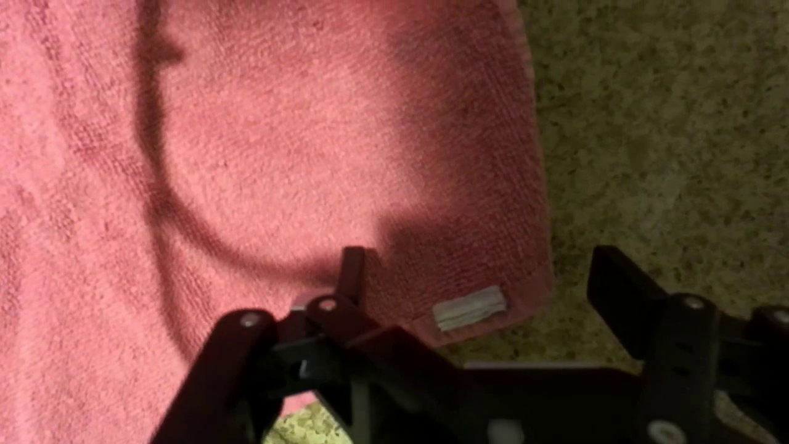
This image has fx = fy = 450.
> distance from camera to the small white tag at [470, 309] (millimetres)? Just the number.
158
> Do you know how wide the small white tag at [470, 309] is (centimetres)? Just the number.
1.0
